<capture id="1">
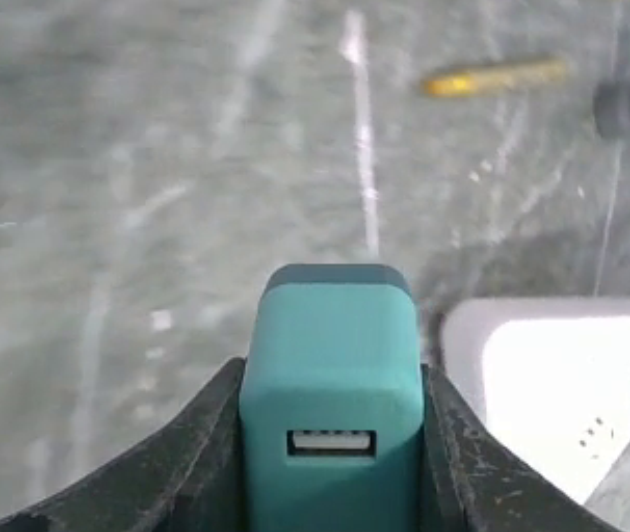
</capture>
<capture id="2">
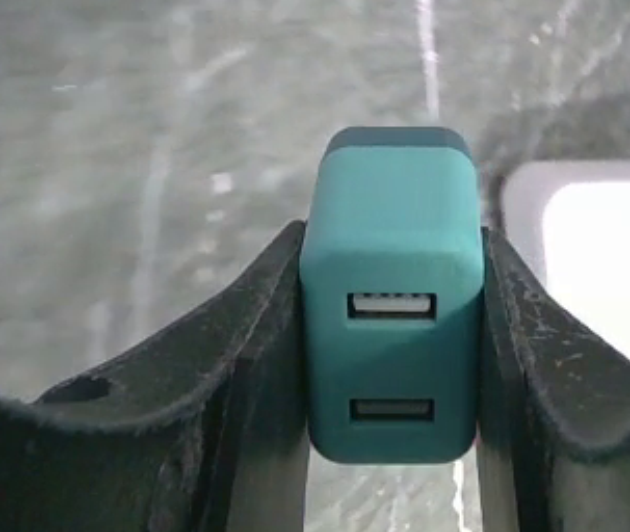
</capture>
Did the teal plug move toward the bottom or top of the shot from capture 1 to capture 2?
top
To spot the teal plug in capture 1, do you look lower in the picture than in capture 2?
yes
